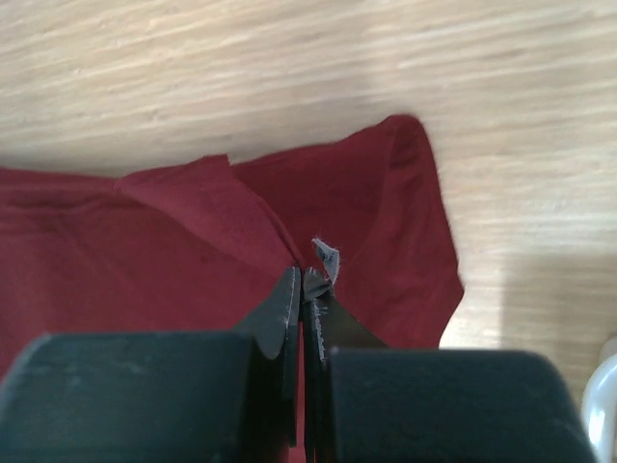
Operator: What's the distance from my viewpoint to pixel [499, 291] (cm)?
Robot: Close to 29.0 centimeters.
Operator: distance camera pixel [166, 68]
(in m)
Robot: The camera is 0.364 meters from pixel [166, 68].
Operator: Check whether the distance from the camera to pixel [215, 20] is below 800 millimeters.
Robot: Yes
